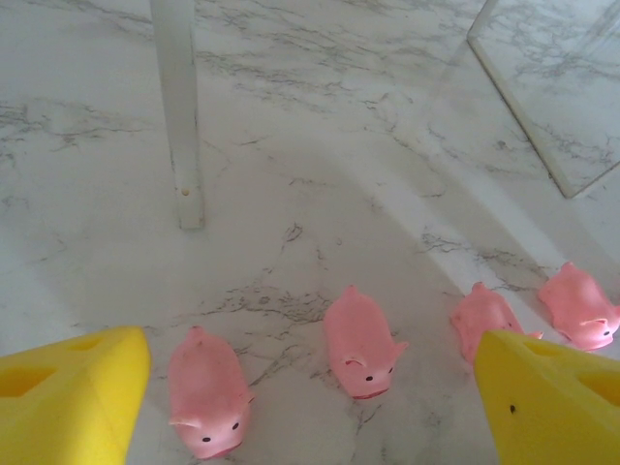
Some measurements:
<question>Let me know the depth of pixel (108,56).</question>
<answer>approx. 25.8 cm</answer>
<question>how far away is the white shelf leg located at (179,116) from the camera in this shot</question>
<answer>approx. 13.9 cm</answer>
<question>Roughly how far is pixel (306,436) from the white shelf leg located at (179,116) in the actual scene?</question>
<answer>approx. 14.4 cm</answer>
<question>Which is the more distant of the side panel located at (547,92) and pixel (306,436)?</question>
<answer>the side panel located at (547,92)</answer>
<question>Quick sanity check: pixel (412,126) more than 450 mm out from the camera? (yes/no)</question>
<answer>no</answer>
